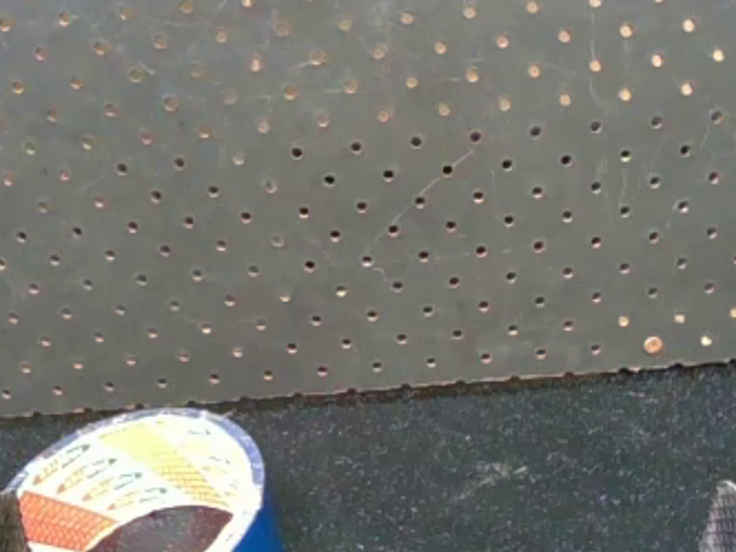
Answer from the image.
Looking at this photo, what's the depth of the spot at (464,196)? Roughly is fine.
32 centimetres.
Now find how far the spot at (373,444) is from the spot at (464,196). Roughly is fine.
12 centimetres.
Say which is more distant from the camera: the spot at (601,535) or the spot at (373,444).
The spot at (373,444).
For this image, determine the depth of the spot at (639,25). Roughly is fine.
29 centimetres.
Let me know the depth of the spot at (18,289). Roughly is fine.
34 centimetres.
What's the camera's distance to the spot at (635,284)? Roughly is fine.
33 centimetres.
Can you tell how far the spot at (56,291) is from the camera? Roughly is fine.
34 centimetres.
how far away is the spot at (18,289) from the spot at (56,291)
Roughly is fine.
2 centimetres.
